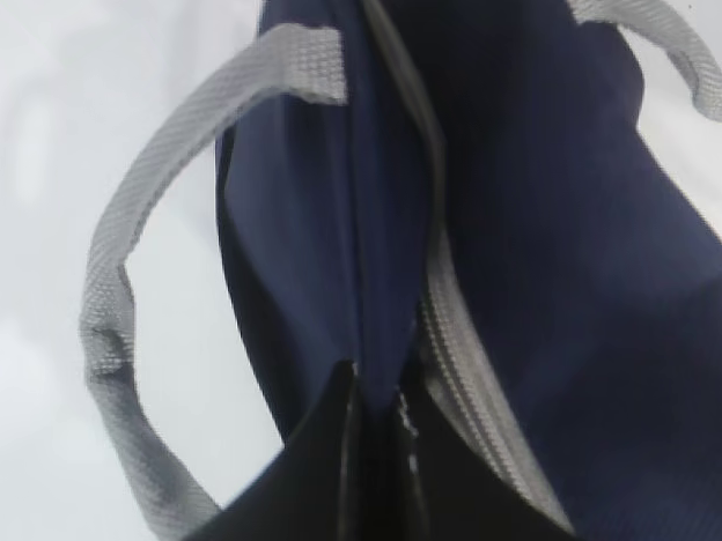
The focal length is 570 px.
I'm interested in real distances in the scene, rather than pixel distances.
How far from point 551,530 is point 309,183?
9.9 centimetres

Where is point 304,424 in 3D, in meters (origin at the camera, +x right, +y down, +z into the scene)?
(-0.009, 0.024, 0.091)

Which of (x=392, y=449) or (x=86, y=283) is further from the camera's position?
(x=86, y=283)

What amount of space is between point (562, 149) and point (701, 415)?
10.4cm

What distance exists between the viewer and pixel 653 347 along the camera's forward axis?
0.199m

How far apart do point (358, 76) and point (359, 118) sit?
12mm

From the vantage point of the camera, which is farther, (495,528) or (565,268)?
(565,268)

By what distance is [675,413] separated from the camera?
7.85 inches

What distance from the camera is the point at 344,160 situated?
5.33 inches

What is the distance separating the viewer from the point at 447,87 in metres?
0.175

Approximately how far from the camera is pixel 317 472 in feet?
0.256

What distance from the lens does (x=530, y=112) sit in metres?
0.181

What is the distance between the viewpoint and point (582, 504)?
191 mm

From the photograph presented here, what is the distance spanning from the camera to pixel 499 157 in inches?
7.03

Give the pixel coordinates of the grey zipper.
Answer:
(450,308)

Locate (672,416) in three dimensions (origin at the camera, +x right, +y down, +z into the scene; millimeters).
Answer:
(107, 50, 199)

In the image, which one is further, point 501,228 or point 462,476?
point 501,228

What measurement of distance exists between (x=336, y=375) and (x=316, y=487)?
3.5cm
